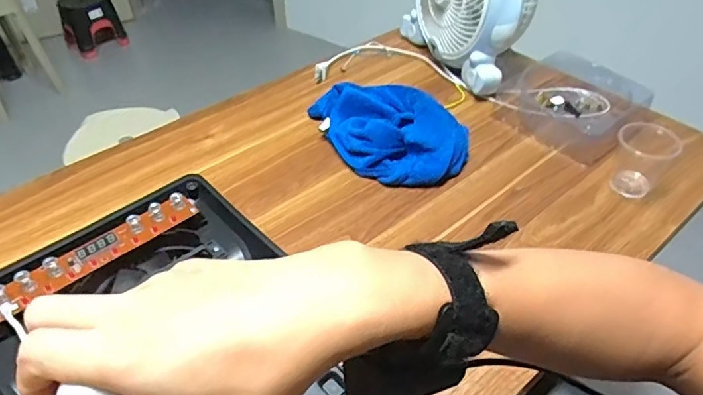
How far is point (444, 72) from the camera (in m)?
0.89
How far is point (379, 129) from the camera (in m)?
0.69
